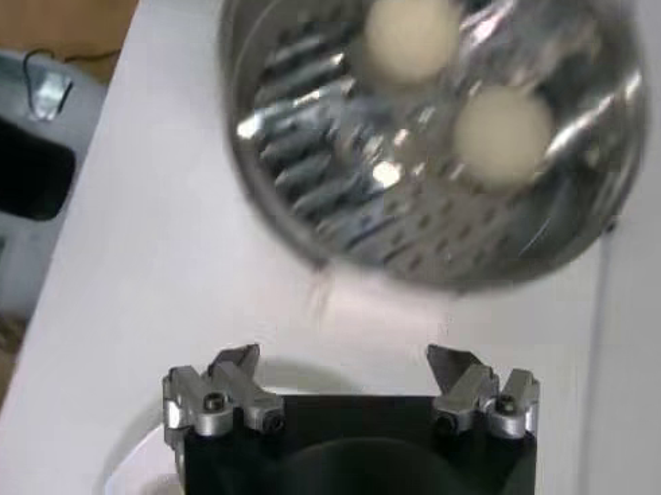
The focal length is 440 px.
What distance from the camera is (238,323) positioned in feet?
1.48

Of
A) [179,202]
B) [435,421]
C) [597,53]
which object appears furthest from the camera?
[179,202]

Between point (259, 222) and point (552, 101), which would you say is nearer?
point (552, 101)

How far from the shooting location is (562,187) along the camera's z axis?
324 mm

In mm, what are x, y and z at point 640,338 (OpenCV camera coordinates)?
(356, 104, 507)

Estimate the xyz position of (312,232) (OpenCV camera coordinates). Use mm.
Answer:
(-13, -11, 312)

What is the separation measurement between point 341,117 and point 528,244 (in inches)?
6.65

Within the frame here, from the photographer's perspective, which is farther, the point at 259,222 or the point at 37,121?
the point at 37,121

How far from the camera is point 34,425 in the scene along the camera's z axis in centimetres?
40.8

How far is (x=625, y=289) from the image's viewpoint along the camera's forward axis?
514 millimetres

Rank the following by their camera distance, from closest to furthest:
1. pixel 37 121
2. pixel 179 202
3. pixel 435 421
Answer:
1. pixel 435 421
2. pixel 179 202
3. pixel 37 121

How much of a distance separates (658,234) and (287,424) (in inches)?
21.94

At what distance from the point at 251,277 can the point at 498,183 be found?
25.7 cm

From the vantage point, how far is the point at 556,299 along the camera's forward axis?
509 mm

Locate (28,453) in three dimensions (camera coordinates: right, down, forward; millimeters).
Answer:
(-282, 193, 403)

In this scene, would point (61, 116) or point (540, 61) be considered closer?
point (540, 61)

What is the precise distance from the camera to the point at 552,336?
50.1 centimetres

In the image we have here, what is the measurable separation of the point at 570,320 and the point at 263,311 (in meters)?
0.35

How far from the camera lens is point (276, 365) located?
1.478 ft

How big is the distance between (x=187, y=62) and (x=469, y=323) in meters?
0.43

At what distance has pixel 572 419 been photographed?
19.28 inches

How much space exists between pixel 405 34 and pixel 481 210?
0.474 feet

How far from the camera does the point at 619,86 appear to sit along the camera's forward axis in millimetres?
308
